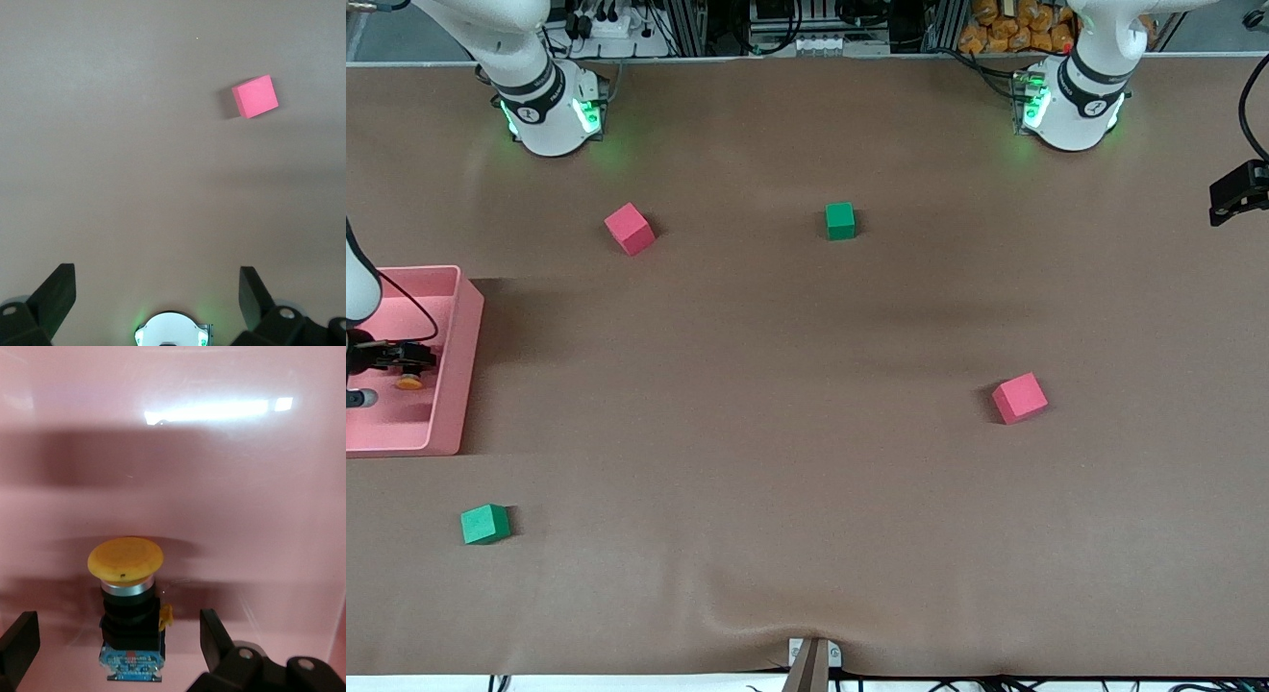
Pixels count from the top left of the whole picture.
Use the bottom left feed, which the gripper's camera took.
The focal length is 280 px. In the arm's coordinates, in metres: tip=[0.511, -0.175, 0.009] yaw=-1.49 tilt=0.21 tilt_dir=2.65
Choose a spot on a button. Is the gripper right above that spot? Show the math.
Button: pixel (129, 595)
Going straight down, the gripper lands at: (120, 621)
Error right in the image ≈ 0.007 m
Error up in the image ≈ 0.026 m
Image right, in the arm's axes = (cos(yaw), sin(yaw)) = (cos(-1.49), sin(-1.49)) = (0.081, -0.997)
Image up, in the arm's axes = (-sin(yaw), cos(yaw)) = (0.997, 0.081)
Move = error right × image right + error up × image up = 0.007 × (0.081, -0.997) + 0.026 × (0.997, 0.081) = (0.026, -0.005) m
New position = tip + move = (0.511, -0.175) + (0.026, -0.005) = (0.537, -0.180) m
Distance to move = √(0.026² + (-0.005)²) = 0.026 m
Lined up (within 0.02 m)? 0.026 ≥ 0.02, so no
